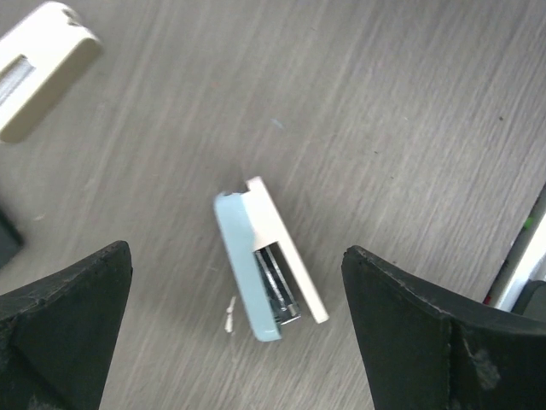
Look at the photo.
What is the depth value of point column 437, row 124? About 25.9 centimeters.
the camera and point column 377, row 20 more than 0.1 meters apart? yes
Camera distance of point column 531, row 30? Somewhere near 25.5 centimeters.
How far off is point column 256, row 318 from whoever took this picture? Close to 23.7 centimeters.
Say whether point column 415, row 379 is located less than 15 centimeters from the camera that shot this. yes
